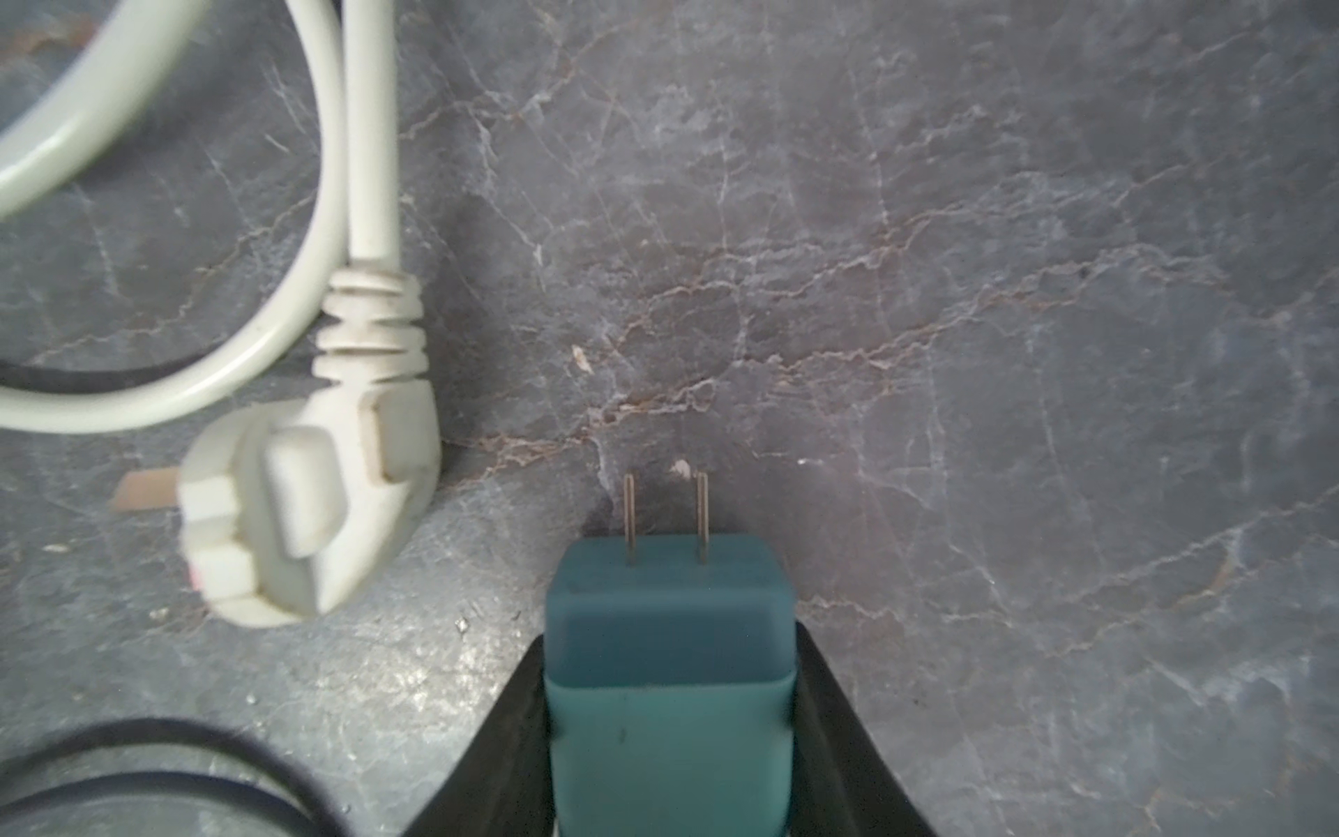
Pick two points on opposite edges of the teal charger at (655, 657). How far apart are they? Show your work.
True size ≈ 4.0 cm
Edges: (545, 657), (796, 657)
Apparent size = 796 - 545 = 251 px
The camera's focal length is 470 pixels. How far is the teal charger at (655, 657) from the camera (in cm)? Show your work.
Distance from the camera = focal length × true size / apparent size = 470 × 4.0 / 251 = 7.5 cm
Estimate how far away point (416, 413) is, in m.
0.078
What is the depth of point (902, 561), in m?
0.102
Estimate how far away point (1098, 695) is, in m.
0.105
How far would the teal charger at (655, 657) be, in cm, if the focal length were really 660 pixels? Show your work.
Distance from the camera = focal length × true size / apparent size = 660 × 4.0 / 251 = 10.5 cm
